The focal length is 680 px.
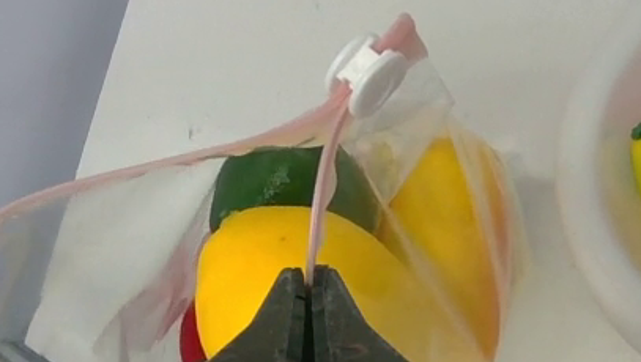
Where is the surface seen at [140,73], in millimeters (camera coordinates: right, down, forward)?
(-181, -108, 685)

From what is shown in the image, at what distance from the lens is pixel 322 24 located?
0.555 m

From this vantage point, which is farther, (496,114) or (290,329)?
(496,114)

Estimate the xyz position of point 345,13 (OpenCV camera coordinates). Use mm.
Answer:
(20, -132, 542)

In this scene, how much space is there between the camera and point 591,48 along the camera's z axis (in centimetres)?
41.7

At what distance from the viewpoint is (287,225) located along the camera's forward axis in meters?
0.202

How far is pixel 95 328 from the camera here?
25.52 inches

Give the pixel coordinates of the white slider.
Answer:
(369, 70)

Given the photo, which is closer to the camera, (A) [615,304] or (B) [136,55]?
(A) [615,304]

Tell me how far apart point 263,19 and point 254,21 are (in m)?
0.011

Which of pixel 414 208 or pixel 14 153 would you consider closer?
pixel 414 208

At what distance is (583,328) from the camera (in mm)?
383

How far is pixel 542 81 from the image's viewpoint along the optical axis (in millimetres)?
432

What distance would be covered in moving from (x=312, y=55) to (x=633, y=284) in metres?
0.365

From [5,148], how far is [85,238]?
0.435ft

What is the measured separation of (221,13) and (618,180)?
0.453 m

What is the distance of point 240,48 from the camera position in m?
0.606

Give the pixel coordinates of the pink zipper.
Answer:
(120, 178)

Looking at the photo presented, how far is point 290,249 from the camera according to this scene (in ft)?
0.636
